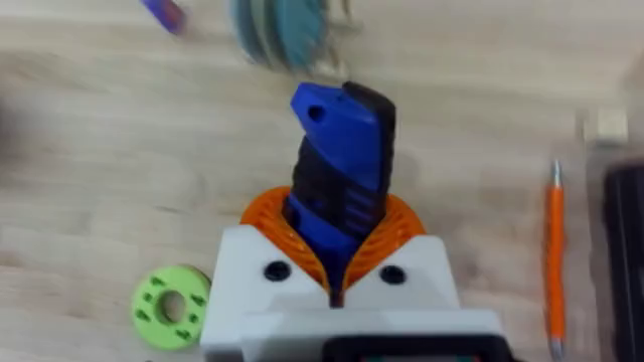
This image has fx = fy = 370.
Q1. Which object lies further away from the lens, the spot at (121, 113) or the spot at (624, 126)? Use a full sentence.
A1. Looking at the spot at (121, 113) and the spot at (624, 126), the one further back is the spot at (121, 113).

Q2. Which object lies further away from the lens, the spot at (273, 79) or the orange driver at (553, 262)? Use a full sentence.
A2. Looking at the spot at (273, 79) and the orange driver at (553, 262), the one further back is the spot at (273, 79).

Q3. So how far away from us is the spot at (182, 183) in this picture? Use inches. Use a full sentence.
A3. The spot at (182, 183) lies at roughly 17.7 inches from the camera.

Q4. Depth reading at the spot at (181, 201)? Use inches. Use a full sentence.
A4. In camera coordinates, the spot at (181, 201) has a depth of 17.6 inches.

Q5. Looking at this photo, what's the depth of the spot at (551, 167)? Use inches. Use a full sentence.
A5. The spot at (551, 167) appears at a camera distance of 16.7 inches.

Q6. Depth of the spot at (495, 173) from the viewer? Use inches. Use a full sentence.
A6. By my estimate, the spot at (495, 173) is 16.8 inches from the camera.

